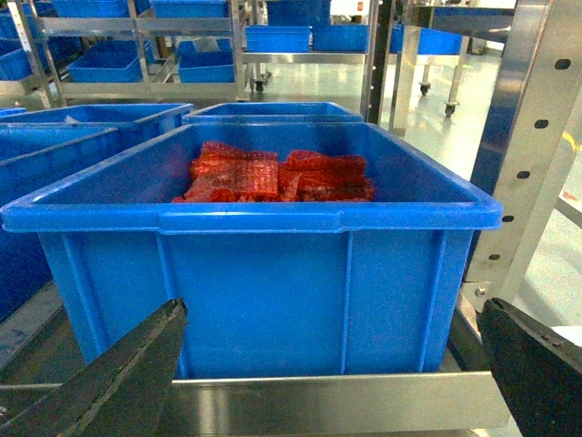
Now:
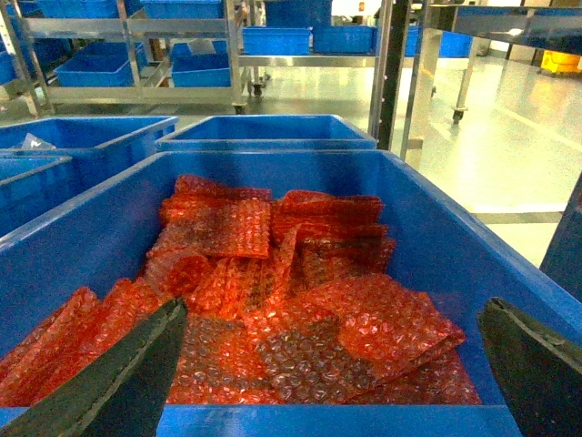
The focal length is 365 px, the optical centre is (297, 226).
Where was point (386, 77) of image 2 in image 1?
[374, 68]
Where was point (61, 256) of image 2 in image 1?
[135, 180]
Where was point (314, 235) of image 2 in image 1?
[312, 184]
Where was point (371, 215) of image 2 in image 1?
[357, 169]
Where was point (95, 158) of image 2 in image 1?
[134, 130]
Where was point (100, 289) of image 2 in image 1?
hidden
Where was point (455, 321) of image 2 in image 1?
hidden
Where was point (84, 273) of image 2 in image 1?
[146, 198]
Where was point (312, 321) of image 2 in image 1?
hidden
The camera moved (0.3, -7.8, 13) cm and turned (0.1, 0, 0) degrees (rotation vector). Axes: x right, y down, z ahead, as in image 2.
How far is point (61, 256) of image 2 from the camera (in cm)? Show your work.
In image 1: (135, 180)
Lens distortion: small
Corrected for the turn = (135, 180) rotated by (-0.1, 0, 0) degrees = (135, 181)
Parallax in y = 181 - 256 = -75 px
Pixels from centre = 181 - 226 = -45 px
Depth = (focal length * move down - pixels from centre * move ahead) / parallax = (365 * (-7.8) - (-45) * 13) / (-75) = (-2847 - (-585)) / (-75) = -2262 / (-75) = 30.2 cm
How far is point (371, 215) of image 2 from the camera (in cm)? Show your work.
In image 1: (357, 169)
Lens distortion: small
Corrected for the turn = (357, 169) rotated by (-0.1, 0, 0) degrees = (357, 170)
Parallax in y = 170 - 215 = -45 px
Pixels from centre = 170 - 226 = -56 px
Depth = (focal length * move down - pixels from centre * move ahead) / parallax = (365 * (-7.8) - (-56) * 13) / (-45) = (-2847 - (-728)) / (-45) = -2119 / (-45) = 47.1 cm
